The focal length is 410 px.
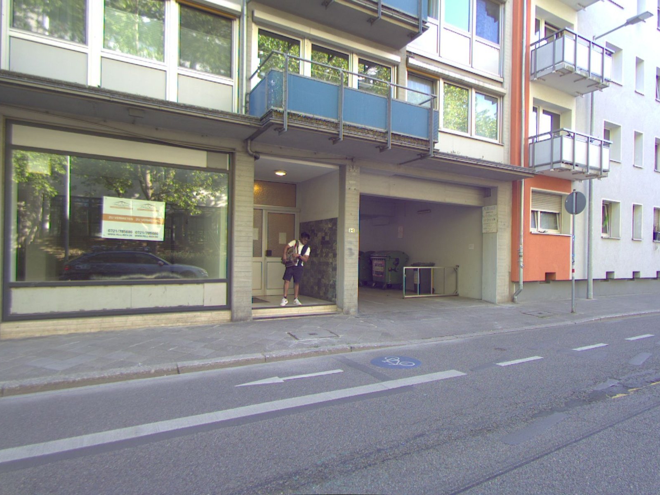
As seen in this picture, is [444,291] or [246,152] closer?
[246,152]

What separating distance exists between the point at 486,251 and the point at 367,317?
210 inches

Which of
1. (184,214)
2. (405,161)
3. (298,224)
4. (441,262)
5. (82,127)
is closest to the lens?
(82,127)

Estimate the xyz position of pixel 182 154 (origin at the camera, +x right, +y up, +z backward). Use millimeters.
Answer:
(-2804, 1709, -7846)

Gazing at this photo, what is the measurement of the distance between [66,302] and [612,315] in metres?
12.2

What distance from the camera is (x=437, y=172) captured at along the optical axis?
35.6 feet

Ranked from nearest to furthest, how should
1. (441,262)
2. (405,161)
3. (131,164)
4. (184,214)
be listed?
(131,164), (405,161), (184,214), (441,262)

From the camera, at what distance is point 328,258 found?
9880mm

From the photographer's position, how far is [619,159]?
49.2 feet

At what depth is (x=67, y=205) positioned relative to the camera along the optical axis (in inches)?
672

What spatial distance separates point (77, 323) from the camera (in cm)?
705

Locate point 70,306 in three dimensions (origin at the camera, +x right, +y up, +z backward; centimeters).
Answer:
(-437, -96, -701)

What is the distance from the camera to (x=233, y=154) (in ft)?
27.1

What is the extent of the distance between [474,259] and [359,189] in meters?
4.93

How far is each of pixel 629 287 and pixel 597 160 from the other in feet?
21.4

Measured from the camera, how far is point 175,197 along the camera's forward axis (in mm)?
12854

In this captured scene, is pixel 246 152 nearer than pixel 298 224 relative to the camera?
Yes

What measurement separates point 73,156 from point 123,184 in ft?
20.0

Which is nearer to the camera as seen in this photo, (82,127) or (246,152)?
(82,127)

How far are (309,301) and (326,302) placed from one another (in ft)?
1.45

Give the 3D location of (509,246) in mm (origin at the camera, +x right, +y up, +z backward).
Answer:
(5471, 17, -12222)

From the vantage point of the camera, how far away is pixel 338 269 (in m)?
9.50

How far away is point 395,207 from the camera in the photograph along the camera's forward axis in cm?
1639
